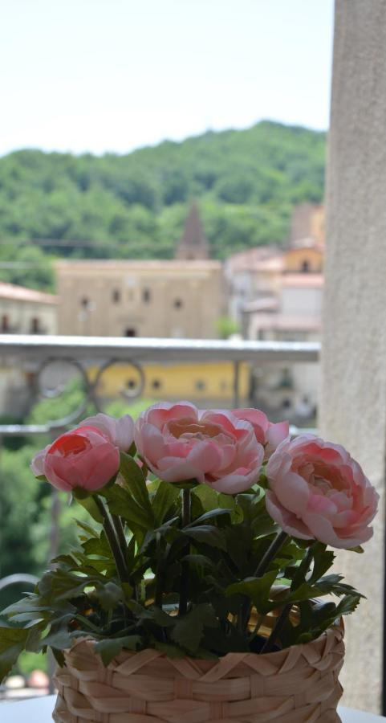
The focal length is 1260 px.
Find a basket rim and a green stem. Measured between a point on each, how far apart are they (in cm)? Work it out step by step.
Basket rim: pixel (215, 661), depth ≈ 76.8 cm
Green stem: pixel (183, 553), depth ≈ 77.3 cm
Offset in the image plane ≈ 6.8 cm
Depth offset = 77.3 - 76.8 = 0.5 cm
Total distance = sqrt(offset in the image plane^2 + depth offset^2) = sqrt(6.8^2 + 0.5^2) = 6.8 cm
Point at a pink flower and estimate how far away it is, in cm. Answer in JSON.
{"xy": [199, 447], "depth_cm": 76.9}
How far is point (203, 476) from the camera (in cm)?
76.9
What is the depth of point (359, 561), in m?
0.85
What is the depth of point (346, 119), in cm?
85.7
